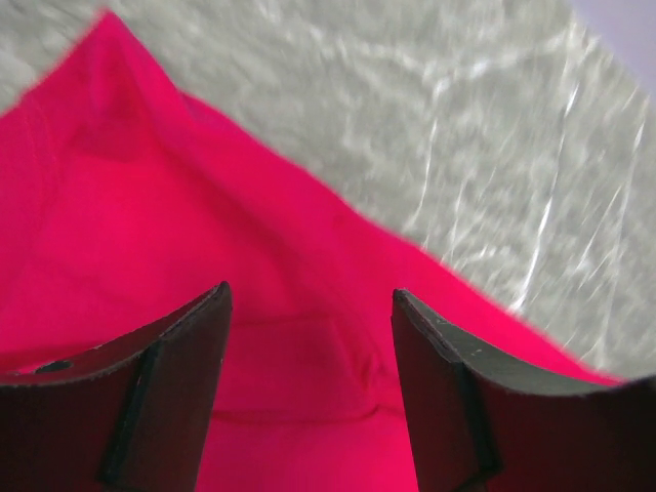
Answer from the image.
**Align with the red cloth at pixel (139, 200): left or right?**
left

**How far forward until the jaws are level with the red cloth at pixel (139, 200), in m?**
0.074 meters

